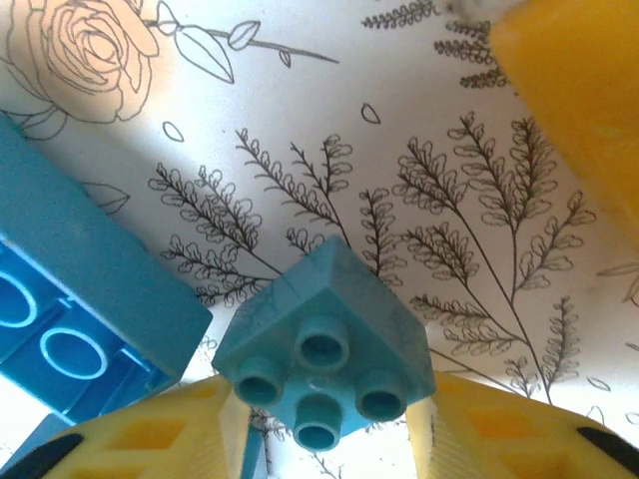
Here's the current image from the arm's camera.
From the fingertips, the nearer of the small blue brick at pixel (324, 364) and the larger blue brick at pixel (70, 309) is the small blue brick.
